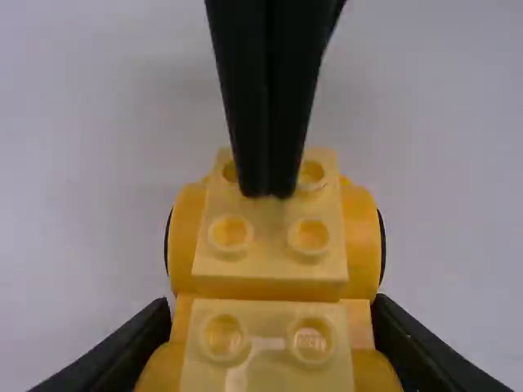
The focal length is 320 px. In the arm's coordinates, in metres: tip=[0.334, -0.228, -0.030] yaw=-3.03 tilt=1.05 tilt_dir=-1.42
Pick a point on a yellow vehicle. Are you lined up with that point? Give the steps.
Yellow vehicle: pixel (270, 277)
Going straight down, the gripper lands at: (270, 314)
Offset right in the image ≈ 0.003 m
Offset up in the image ≈ -0.002 m
Image right, in the arm's axes = (cos(yaw), sin(yaw)) = (cos(-3.03), sin(-3.03)) = (-0.994, -0.111)
Image up, in the arm's axes = (-sin(yaw), cos(yaw)) = (0.111, -0.994)
Move = offset right × image right + offset up × image up = 0.003 × (-0.994, -0.111) + (-0.002) × (0.111, -0.994) = (-0.003, 0.002) m
Goal = tip + move = (0.334, -0.228) + (-0.003, 0.002) = (0.331, -0.226) m
Distance to move = √((-0.003)² + 0.002²) = 0.004 m
Lined up (within 0.02 m)? 0.004 < 0.02, so yes
